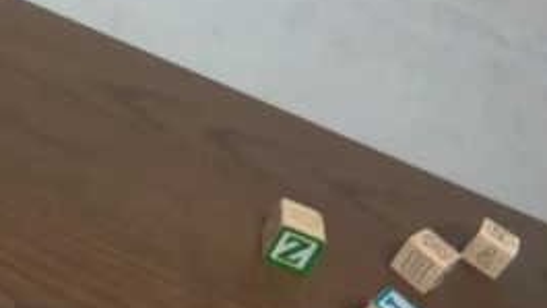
**Is the point at (145, 116) more remote from the camera than the point at (370, 170)?**
no

**Is the point at (479, 116) more remote from the camera than the point at (378, 240)?**
yes

**Is the point at (374, 216) more remote from the camera than the point at (535, 242)?**
no

**How far from the point at (374, 216) is the point at (479, 116)? I need it in inches.**
~6.5 in

**Estimate the camera's range to the point at (300, 79). I need it in inches.**
~24.6 in

**Find the distance between the point at (300, 79) and the point at (370, 170). I need it in inches.**
~4.0 in

**Let me check the distance from the point at (145, 116) to the point at (378, 240). I need it in inches.**
~7.8 in

